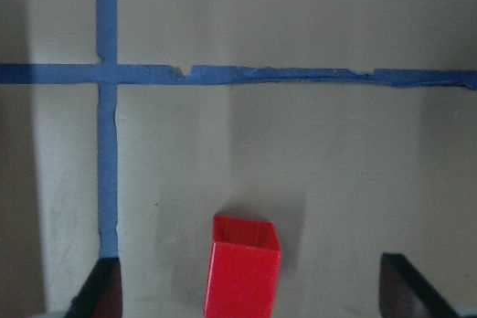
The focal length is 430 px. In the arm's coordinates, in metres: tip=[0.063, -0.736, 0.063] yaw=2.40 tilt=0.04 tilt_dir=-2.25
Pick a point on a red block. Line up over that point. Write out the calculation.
Red block: at (244, 269)
Where the gripper would land: (241, 223)
Gap right in the image ≈ -0.001 m
Gap up in the image ≈ -0.014 m
Image right, in the arm's axes = (cos(yaw), sin(yaw)) = (cos(2.40), sin(2.40)) = (-0.737, 0.675)
Image up, in the arm's axes = (-sin(yaw), cos(yaw)) = (-0.675, -0.737)
Move = gap right * image right + gap up * image up = -0.001 * (-0.737, 0.675) + (-0.014) * (-0.675, -0.737) = (0.010, 0.010) m
Goal = tip + move = (0.063, -0.736) + (0.010, 0.010) = (0.073, -0.726) m
Distance to move = sqrt(0.010^2 + 0.010^2) = 0.014 m
Lined up already (within 0.02 m)? 0.014 < 0.02, so yes
